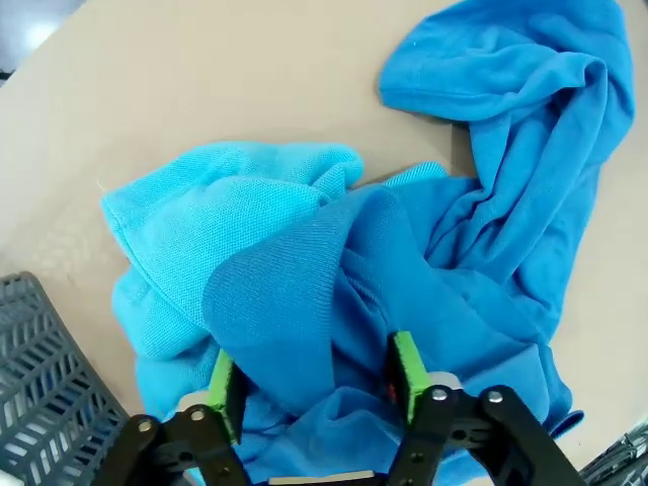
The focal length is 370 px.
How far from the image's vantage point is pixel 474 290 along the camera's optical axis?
7.12 inches

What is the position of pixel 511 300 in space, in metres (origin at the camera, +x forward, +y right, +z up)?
(0.188, 0.107, -0.031)

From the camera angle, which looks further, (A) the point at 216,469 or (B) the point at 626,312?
(B) the point at 626,312

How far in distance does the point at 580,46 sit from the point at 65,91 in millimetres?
334

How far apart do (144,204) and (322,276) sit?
5.05 inches

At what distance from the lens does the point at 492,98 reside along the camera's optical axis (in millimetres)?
166

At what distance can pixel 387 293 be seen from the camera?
138 millimetres

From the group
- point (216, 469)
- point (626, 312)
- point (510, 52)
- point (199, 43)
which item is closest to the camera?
point (216, 469)

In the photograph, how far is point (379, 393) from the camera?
5.38 inches

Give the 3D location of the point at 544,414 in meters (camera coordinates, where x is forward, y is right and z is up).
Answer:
(0.148, 0.112, -0.086)

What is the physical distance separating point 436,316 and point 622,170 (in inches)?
8.33

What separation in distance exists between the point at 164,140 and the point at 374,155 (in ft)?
0.418

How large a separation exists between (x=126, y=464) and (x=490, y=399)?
0.105 m

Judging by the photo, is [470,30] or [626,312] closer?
[470,30]

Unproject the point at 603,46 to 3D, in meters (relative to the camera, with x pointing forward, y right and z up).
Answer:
(0.143, 0.163, 0.116)

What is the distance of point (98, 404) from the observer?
0.213 m

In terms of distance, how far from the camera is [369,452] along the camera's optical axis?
11.4 cm

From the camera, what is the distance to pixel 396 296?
0.462 feet

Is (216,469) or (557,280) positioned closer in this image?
(216,469)

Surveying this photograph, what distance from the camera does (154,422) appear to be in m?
0.092

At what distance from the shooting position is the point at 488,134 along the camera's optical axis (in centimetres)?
17.7

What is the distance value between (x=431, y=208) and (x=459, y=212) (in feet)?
0.052

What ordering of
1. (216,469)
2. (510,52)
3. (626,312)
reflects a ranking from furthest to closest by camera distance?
1. (626,312)
2. (510,52)
3. (216,469)
